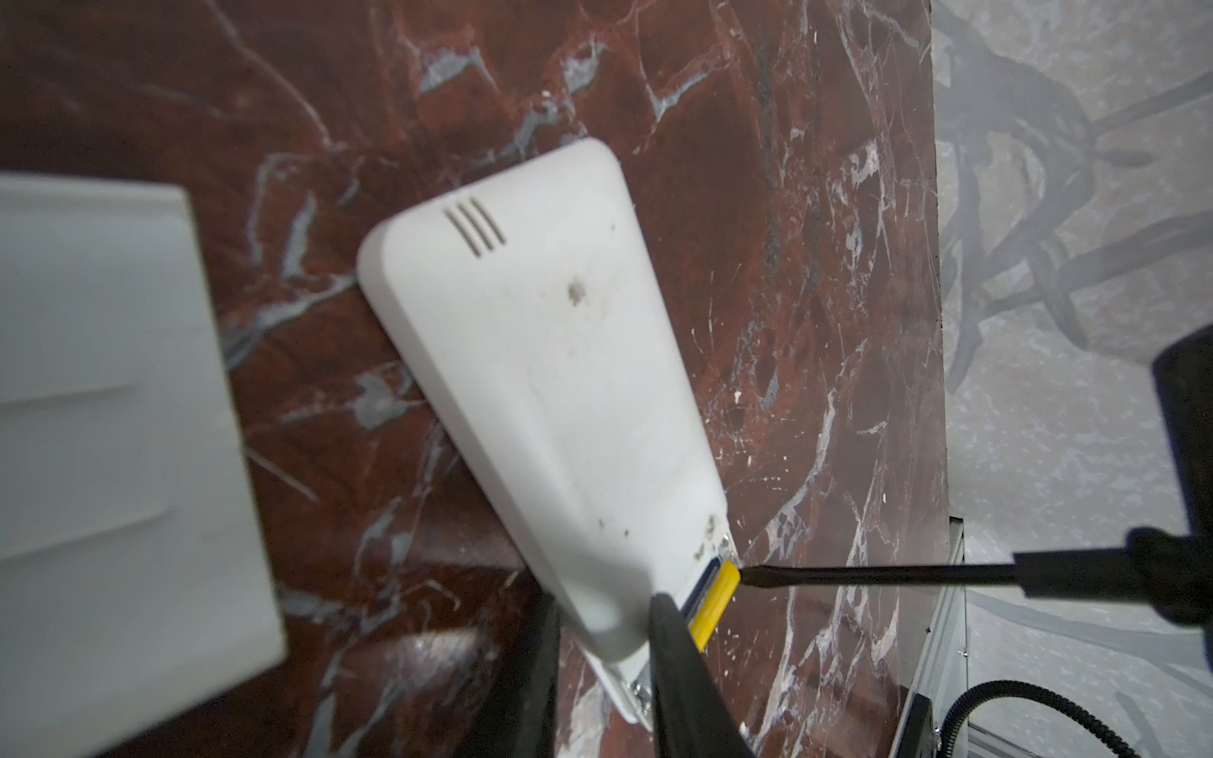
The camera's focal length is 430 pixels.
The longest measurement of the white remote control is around 8.8 centimeters.
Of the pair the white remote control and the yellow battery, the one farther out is the yellow battery.
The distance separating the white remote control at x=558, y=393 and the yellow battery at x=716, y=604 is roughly 7.8 centimeters.
